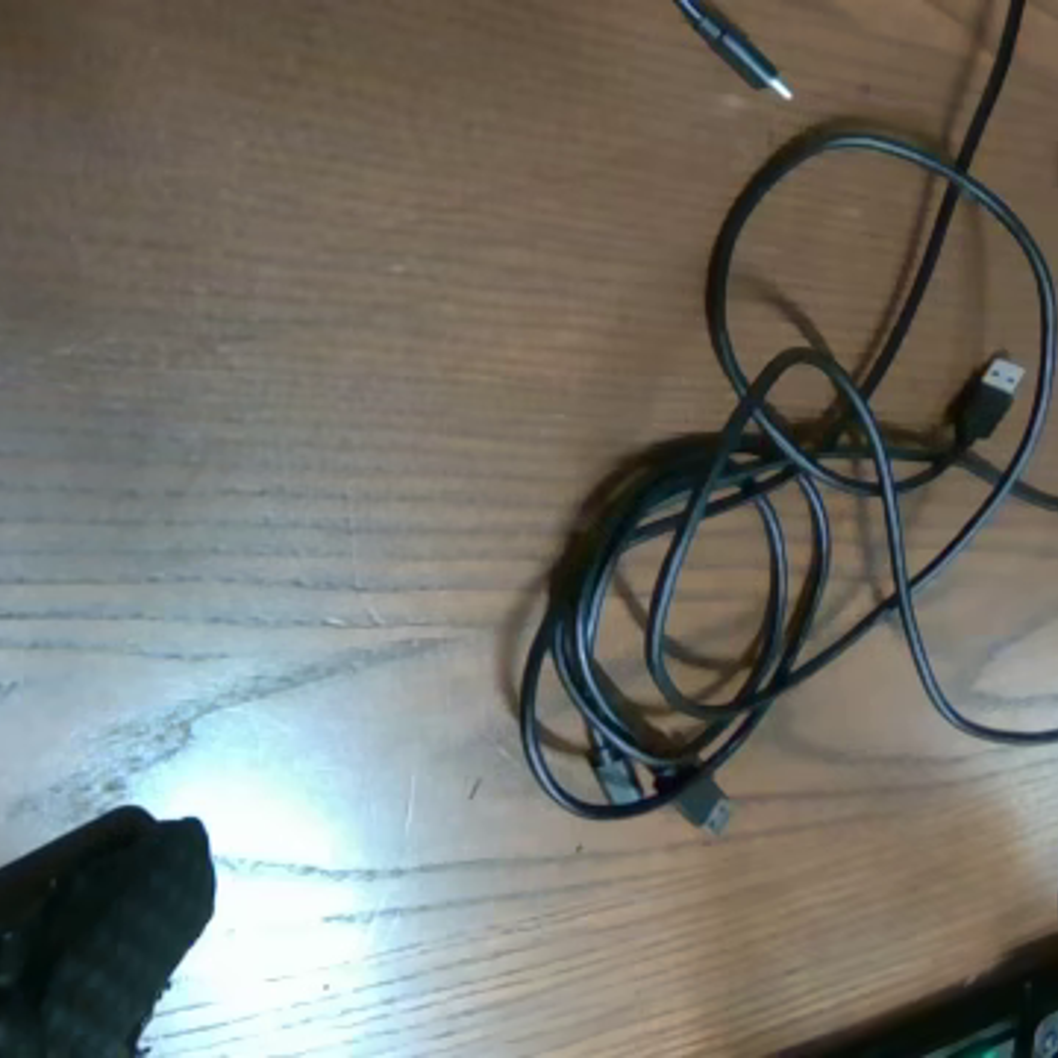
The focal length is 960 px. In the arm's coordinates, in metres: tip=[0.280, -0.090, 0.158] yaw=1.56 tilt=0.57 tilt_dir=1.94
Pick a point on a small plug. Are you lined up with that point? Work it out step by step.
Small plug: at (736, 48)
Going straight down, the gripper lands at: (287, 513)
Error right in the picture ≈ 0.126 m
Error up in the picture ≈ 0.118 m
Picture right, in the arm's axes = (cos(yaw), sin(yaw)) = (cos(1.56), sin(1.56)) = (0.011, 1.000)
Picture up, in the arm's axes = (-sin(yaw), cos(yaw)) = (-1.000, 0.011)
Move = error right × picture right + error up × picture up = 0.126 × (0.011, 1.000) + 0.118 × (-1.000, 0.011) = (-0.117, 0.127) m
New position = tip + move = (0.280, -0.090) + (-0.117, 0.127) = (0.163, 0.037) m
Distance to move = √((-0.117)² + 0.127²) = 0.173 m
Lined up (within 0.02 m)? 0.173 ≥ 0.02, so no
